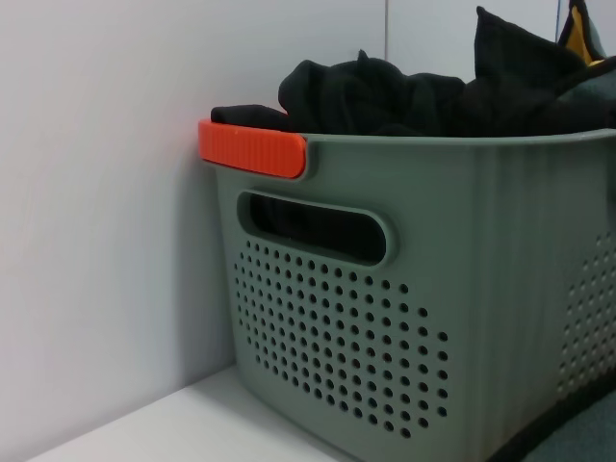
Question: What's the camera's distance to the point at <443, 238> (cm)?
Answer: 26.0 cm from the camera.

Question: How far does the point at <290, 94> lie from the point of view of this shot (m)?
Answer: About 0.351 m from the camera.

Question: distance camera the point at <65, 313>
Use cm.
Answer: The camera is 36.9 cm from the point at <65, 313>.

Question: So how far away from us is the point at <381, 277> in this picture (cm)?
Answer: Approximately 29.0 cm.

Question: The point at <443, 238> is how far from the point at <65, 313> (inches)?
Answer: Somewhere around 9.5 in.

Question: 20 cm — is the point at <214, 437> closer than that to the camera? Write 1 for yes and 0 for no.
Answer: 0

